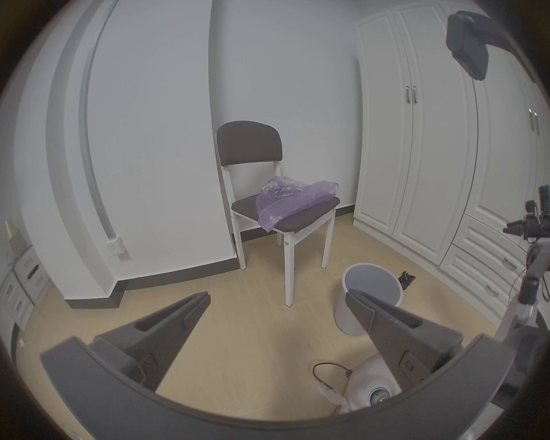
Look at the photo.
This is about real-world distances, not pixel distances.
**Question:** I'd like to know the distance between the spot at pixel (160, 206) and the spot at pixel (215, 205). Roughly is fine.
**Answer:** Roughly 11 in in a straight line.

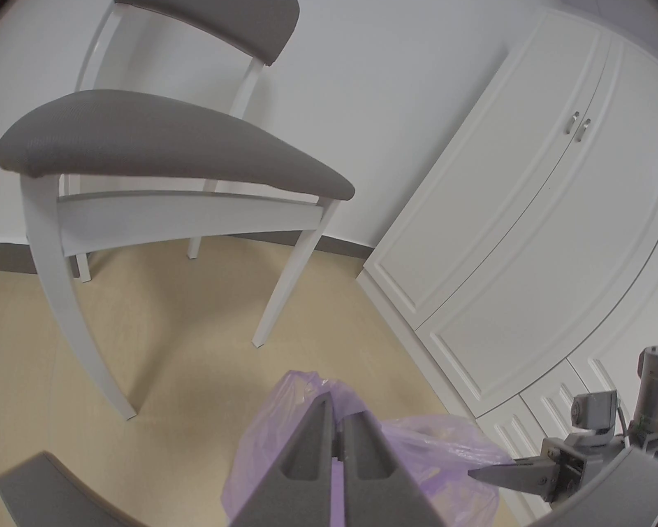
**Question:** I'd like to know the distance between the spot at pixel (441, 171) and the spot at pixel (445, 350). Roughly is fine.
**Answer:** Roughly 27 in in a straight line.

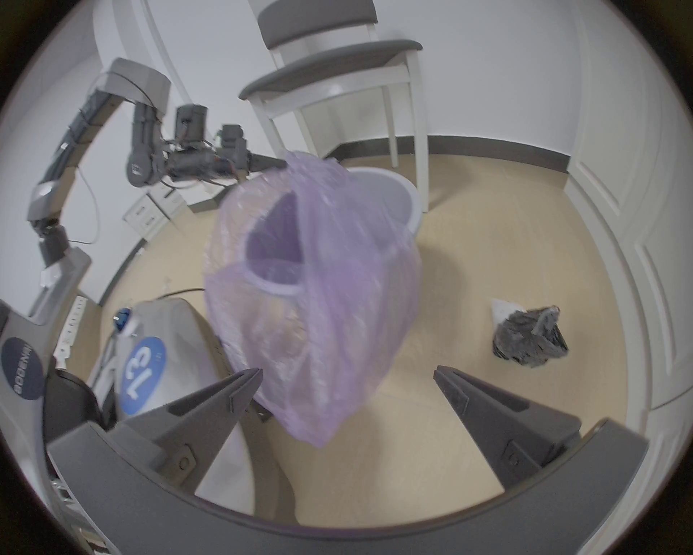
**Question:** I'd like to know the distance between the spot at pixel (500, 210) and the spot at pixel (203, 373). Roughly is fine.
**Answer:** Roughly 30 in in a straight line.

